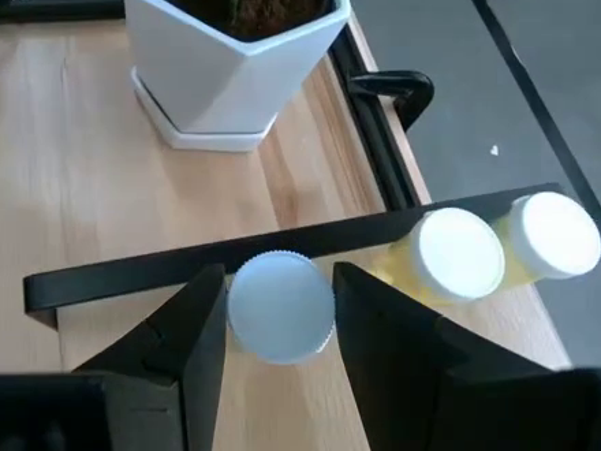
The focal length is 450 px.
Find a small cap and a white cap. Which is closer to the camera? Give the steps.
Small cap: pixel (458, 254), depth ≈ 12.4 cm
White cap: pixel (282, 299), depth ≈ 9.9 cm
Comparison: 9.9 < 12.4
Answer: white cap
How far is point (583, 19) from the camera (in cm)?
185.8
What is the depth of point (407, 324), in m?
0.072
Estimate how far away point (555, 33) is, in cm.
179.4
